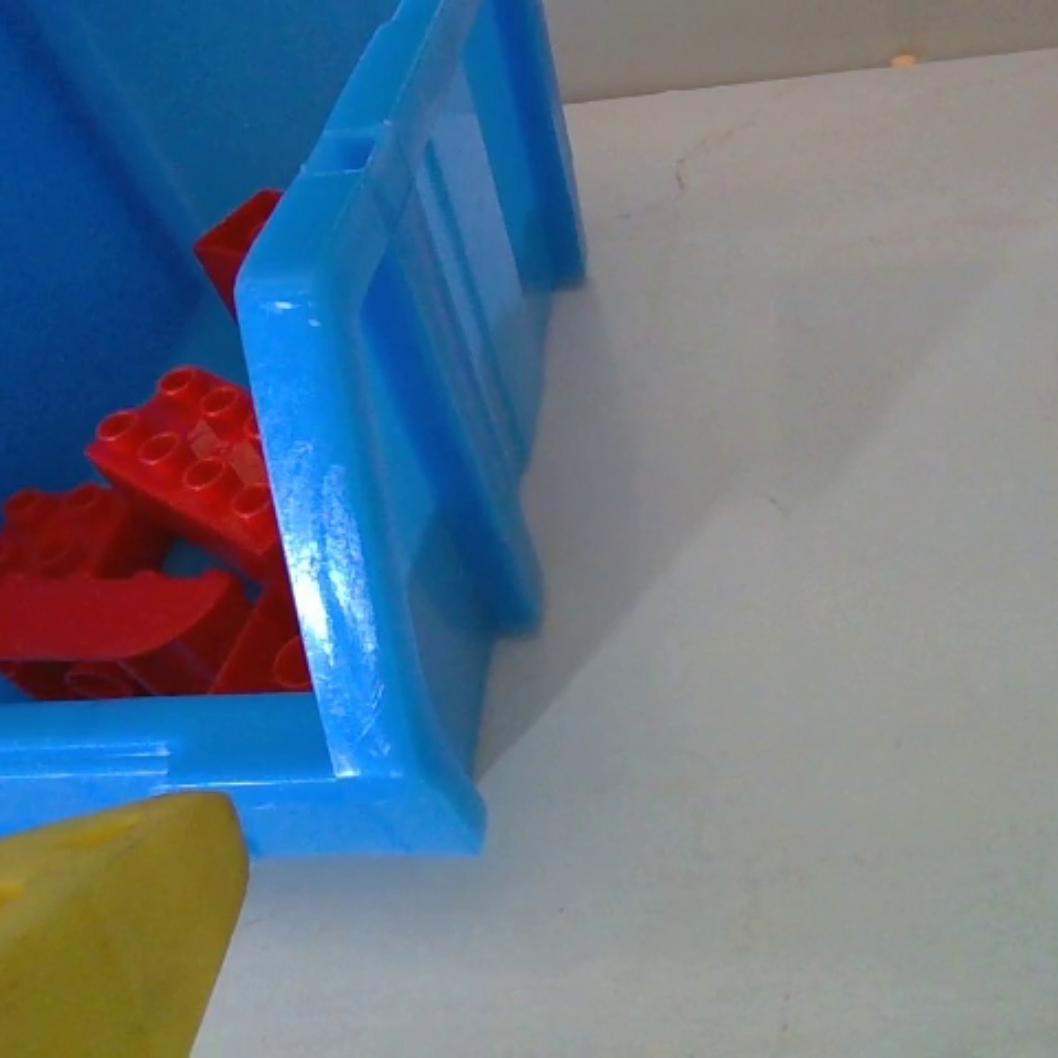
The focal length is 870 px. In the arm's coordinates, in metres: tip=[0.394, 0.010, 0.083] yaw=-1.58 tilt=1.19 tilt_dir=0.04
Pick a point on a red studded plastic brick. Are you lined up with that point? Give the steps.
Red studded plastic brick: pixel (181, 452)
Spot straight below the gripper: (713, 996)
Gap right in the image ~ -0.106 m
Gap up in the image ~ 0.093 m
Image right, in the arm's axes = (cos(yaw), sin(yaw)) = (cos(-1.58), sin(-1.58)) = (-0.009, -1.000)
Image up, in the arm's axes = (-sin(yaw), cos(yaw)) = (1.000, -0.009)
Move = gap right * image right + gap up * image up = -0.106 * (-0.009, -1.000) + 0.093 * (1.000, -0.009) = (0.094, 0.105) m
Target = tip + move = (0.394, 0.010) + (0.094, 0.105) = (0.488, 0.115) m
Distance to move = sqrt(0.094**2 + 0.105**2) = 0.141 m
Lined up (within 0.02 m)? 0.141 >= 0.02, so no
